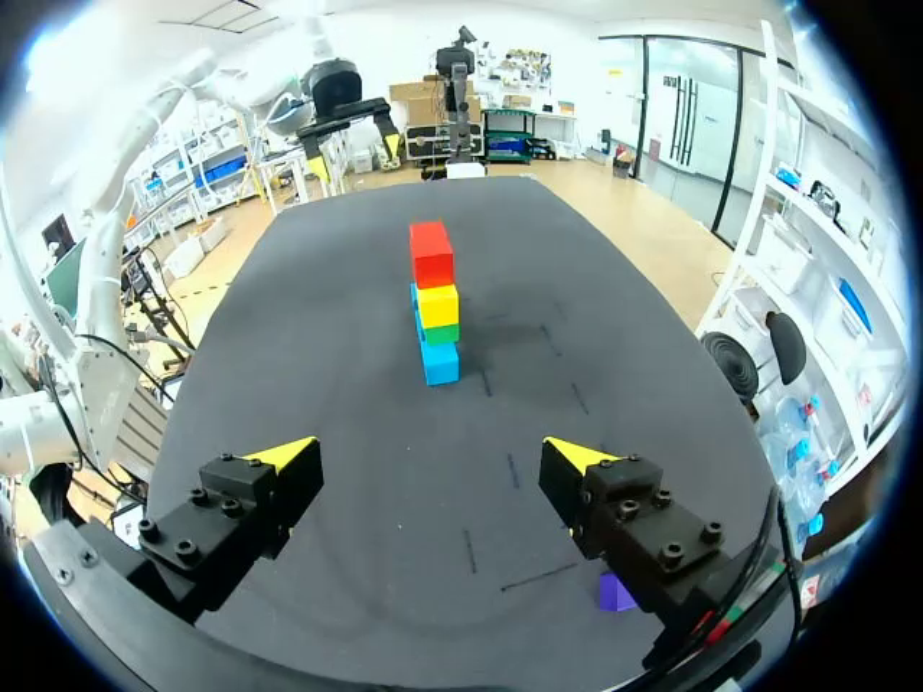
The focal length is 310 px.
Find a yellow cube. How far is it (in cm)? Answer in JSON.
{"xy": [437, 302], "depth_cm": 23.4}
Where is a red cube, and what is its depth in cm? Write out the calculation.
Pixel: (430, 248)
Edge pixels: (412, 257), (452, 251)
Size in pixels = sqrt((452 - 412)^2 + (257 - 251)^2) = 40 px
Real size: about 3.0 cm
Distance = focal length * real size / size in pixels = 310 * 3.0 / 40 = 23.2 cm
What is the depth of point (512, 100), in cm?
324.4
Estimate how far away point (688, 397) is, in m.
0.242
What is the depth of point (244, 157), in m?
2.945
